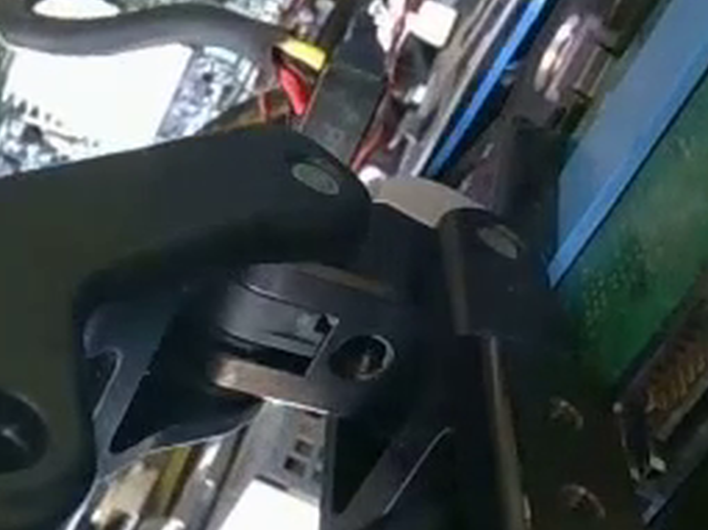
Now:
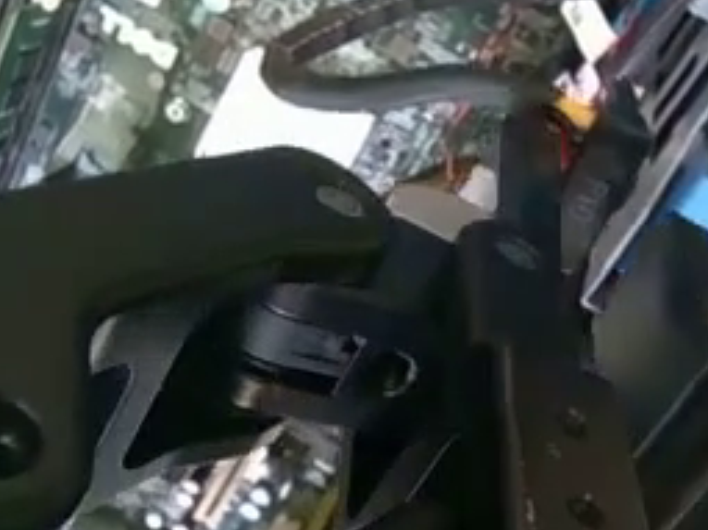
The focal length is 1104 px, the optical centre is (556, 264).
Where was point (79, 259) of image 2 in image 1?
on the gripper
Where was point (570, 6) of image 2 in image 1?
out of view
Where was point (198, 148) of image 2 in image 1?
[6, 91]
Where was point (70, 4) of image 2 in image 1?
out of view
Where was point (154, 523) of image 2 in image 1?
hidden
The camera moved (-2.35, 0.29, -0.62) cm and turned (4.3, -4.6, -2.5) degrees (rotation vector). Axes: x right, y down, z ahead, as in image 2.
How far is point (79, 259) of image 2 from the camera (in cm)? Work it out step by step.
In image 1: it moves with the camera, so can't triangulate
Depth by eye ≈ 8.5 cm
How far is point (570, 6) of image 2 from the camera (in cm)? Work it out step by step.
In image 1: out of view, so can't triangulate
Depth by eye ≈ 28.8 cm
